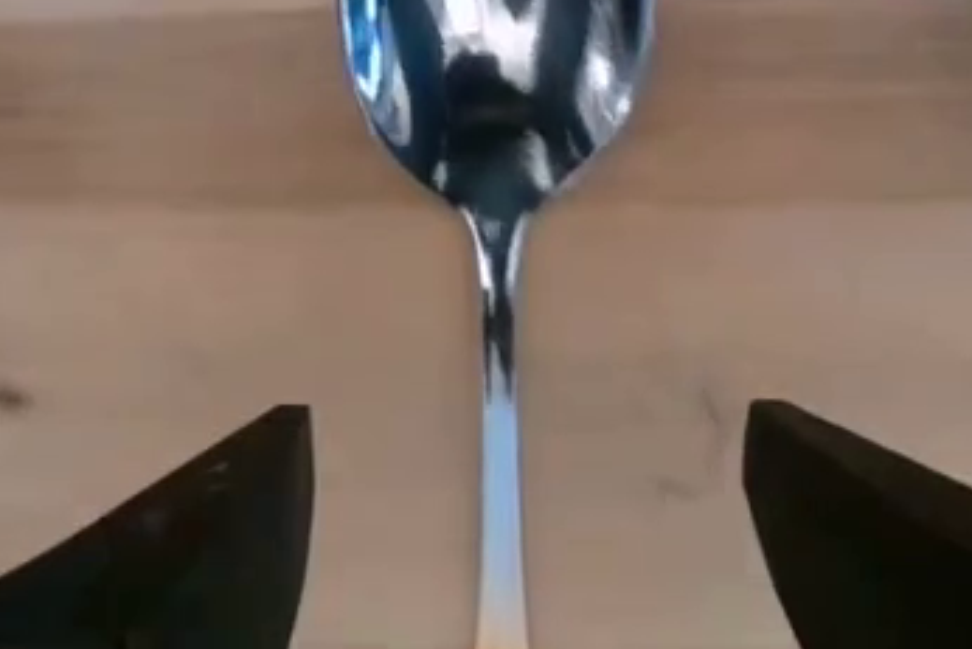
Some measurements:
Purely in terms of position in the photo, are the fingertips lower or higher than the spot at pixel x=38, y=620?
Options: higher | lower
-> higher
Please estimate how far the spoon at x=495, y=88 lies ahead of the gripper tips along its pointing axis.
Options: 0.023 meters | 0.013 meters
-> 0.023 meters
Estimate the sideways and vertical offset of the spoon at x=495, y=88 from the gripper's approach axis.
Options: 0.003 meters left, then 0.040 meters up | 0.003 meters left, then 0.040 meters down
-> 0.003 meters left, then 0.040 meters up
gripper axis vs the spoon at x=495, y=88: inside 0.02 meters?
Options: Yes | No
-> No
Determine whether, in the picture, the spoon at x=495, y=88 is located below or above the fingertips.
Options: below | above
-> above
